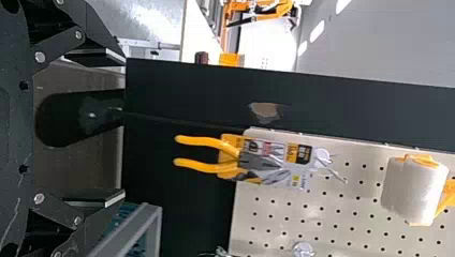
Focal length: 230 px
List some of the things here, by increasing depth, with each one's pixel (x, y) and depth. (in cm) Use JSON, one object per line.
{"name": "white tape roll", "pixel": [413, 189], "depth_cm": 28.8}
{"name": "gray metal frame", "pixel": [146, 220], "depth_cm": 33.5}
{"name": "yellow handled pliers", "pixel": [243, 160], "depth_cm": 34.2}
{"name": "white pegboard", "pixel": [339, 220], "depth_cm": 41.0}

